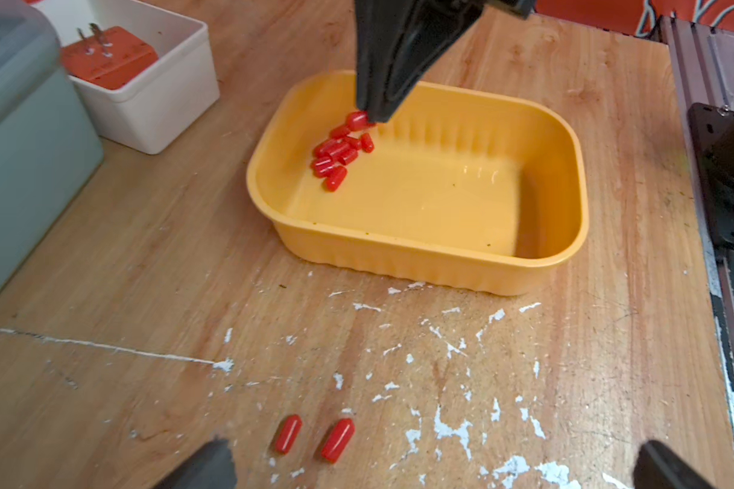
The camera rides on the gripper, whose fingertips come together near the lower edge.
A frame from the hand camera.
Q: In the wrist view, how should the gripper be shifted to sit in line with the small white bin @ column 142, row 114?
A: 234 millimeters left; 16 millimeters up.
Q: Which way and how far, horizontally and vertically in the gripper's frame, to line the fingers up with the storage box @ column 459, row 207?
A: 28 millimeters right; 61 millimeters down.
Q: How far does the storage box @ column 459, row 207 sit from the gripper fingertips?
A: 280 millimeters.
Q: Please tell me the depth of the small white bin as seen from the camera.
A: 331 millimeters.
